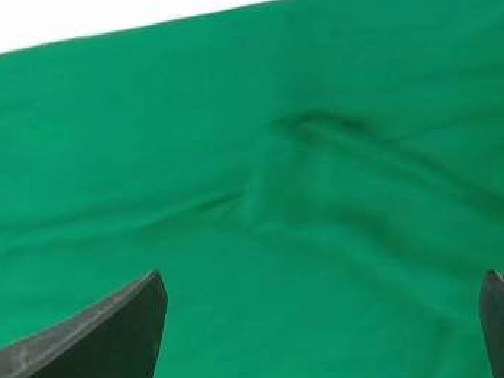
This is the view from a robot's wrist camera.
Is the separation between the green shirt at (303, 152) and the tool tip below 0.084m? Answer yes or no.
No.
